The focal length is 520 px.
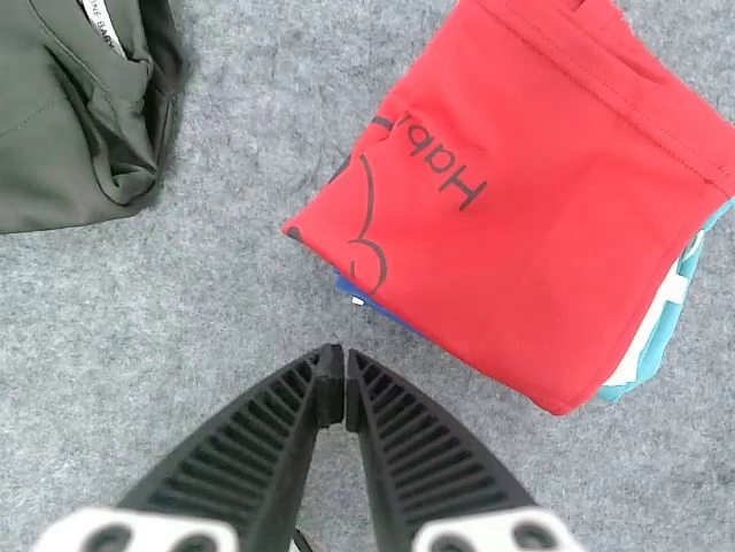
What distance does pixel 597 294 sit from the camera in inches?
8.38

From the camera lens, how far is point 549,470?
0.977ft

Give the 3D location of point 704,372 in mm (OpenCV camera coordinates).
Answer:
(196, 57, 313)

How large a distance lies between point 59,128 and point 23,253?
6.5cm

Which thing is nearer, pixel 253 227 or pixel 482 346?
pixel 482 346

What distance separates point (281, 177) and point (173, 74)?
7.5cm

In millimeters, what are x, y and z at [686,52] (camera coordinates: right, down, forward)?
(186, -136, 314)

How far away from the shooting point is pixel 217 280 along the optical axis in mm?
272

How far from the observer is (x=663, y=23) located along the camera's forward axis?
1.024 feet

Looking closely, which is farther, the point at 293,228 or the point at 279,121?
the point at 279,121

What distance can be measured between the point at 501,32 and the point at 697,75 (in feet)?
0.539

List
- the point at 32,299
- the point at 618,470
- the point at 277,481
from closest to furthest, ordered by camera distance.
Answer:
the point at 277,481
the point at 32,299
the point at 618,470

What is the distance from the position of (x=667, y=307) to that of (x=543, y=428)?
0.094 meters

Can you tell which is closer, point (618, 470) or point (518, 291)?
point (518, 291)

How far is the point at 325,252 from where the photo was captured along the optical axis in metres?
0.227

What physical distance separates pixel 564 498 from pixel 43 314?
297mm

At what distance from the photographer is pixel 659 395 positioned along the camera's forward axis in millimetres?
309

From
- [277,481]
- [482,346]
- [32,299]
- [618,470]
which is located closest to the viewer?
[277,481]

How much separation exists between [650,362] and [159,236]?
261 millimetres

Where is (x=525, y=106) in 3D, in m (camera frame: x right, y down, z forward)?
(0.066, -0.076, 0.232)

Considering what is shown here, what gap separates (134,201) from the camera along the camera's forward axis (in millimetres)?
266

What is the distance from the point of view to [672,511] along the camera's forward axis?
1.012 feet

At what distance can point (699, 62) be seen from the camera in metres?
0.315
